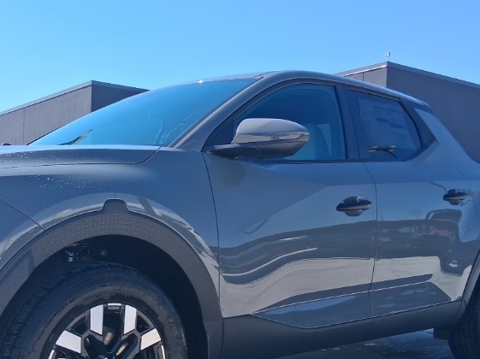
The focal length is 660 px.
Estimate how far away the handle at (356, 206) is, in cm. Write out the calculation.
Endpoints: (336, 206), (371, 206)
Real span ≈ 15.6 cm
Span in the image = 371 - 336 = 35 px
Depth = focal length × real span / span in the image = 660 × 15.6 / 35 = 294.2 cm
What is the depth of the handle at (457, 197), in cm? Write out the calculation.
Endpoints: (443, 195), (467, 197)
Real span ≈ 13.6 cm
Span in the image = √((467 - 443)² + (197 - 195)²) = 24 px
Depth = focal length × real span / span in the image = 660 × 13.6 / 24 = 374.0 cm
